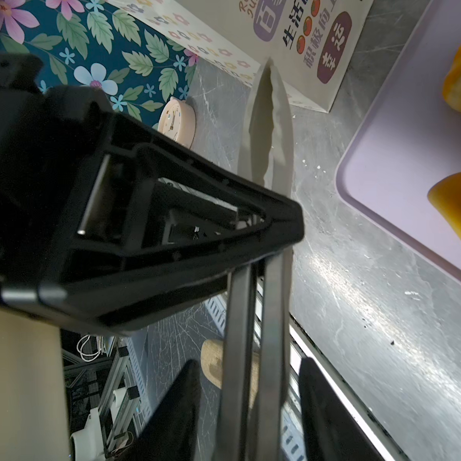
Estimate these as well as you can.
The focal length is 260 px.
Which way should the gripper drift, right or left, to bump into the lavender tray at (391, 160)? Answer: Right
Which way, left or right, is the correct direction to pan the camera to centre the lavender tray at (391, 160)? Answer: Right
